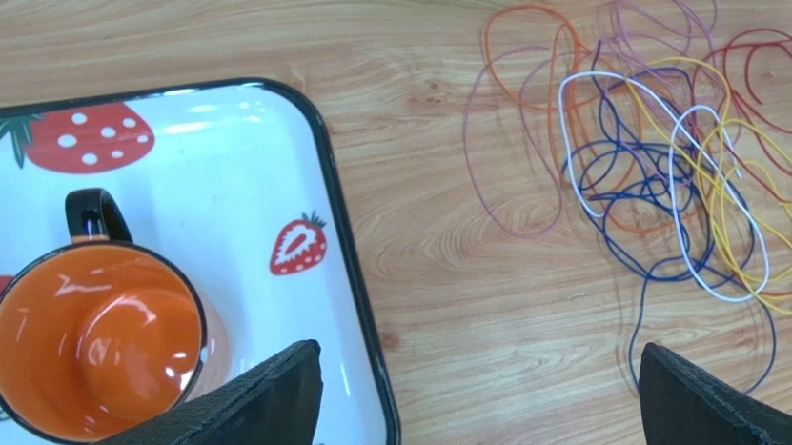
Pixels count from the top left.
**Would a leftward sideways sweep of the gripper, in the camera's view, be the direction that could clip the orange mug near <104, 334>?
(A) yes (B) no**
(A) yes

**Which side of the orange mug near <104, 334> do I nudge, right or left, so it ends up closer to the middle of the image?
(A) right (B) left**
(B) left

